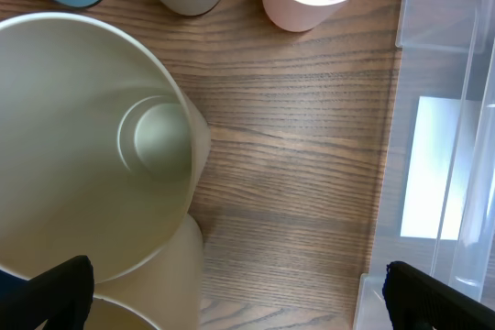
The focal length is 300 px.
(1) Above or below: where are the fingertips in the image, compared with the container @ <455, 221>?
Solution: Below
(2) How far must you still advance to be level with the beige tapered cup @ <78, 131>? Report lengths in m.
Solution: 0.101 m
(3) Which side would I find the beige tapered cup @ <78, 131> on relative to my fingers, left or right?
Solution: Left
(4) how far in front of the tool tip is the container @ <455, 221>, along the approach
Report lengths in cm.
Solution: 14.7 cm
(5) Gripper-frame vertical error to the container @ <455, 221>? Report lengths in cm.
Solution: Down 8.9 cm
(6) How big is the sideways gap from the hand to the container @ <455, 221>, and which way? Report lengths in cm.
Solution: Right 19.4 cm
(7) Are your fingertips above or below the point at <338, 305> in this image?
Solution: Above
